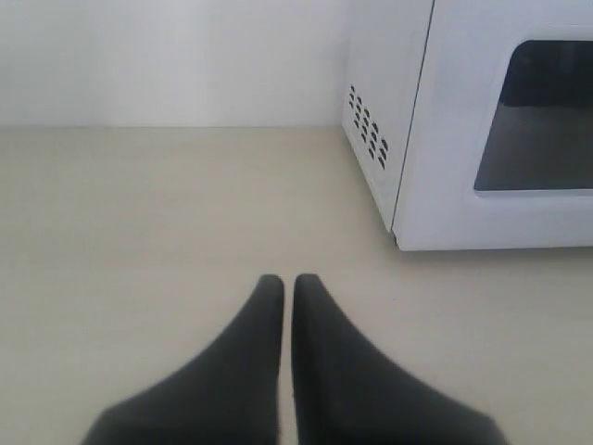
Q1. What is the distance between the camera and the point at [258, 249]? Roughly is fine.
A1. Around 41cm.

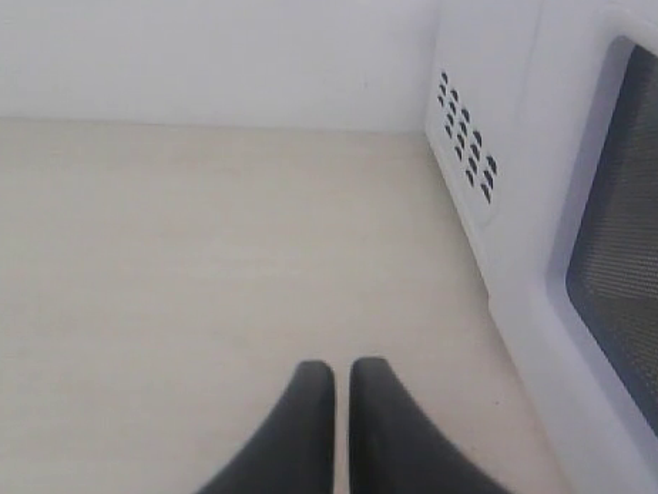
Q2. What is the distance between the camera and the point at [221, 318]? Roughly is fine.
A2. Around 40cm.

